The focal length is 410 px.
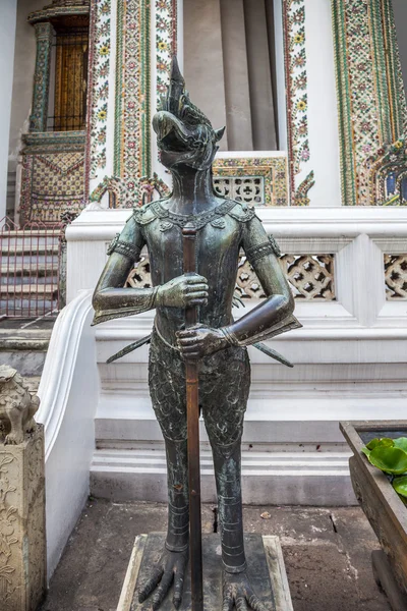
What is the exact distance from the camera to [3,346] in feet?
9.27

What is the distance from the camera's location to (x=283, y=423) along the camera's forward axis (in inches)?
101

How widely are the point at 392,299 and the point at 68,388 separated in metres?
2.12

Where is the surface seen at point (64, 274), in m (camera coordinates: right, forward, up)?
(-1.18, 3.50, 0.26)

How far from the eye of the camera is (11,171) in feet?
26.8

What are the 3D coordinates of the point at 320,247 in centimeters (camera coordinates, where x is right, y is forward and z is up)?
(77, 272, 38)

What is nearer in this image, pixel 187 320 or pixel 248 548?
pixel 187 320

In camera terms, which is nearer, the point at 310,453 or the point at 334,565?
the point at 334,565

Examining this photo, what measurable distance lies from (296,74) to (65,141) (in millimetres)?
4800

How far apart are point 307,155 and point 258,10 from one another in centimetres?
471

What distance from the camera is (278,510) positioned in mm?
2475

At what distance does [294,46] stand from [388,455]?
540cm

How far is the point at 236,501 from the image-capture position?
157 cm

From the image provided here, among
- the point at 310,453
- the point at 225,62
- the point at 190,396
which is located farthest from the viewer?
the point at 225,62

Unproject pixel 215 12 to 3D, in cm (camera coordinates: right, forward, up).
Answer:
(21, 743, 527)

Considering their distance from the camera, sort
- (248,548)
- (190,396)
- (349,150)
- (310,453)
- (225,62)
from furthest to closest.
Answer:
(225,62) → (349,150) → (310,453) → (248,548) → (190,396)

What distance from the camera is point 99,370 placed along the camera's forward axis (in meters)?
2.72

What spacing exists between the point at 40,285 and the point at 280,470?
3173 millimetres

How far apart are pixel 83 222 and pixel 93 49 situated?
159 inches

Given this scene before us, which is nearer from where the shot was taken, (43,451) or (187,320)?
(187,320)

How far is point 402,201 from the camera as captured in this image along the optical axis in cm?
477

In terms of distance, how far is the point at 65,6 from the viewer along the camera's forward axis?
7.91 metres

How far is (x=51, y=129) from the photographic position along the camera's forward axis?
849 cm
